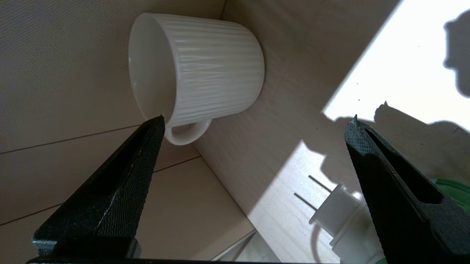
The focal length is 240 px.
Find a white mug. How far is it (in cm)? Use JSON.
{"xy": [205, 70], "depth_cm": 17.8}
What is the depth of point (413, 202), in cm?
7.4
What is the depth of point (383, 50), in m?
0.150
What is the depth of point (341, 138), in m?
0.184
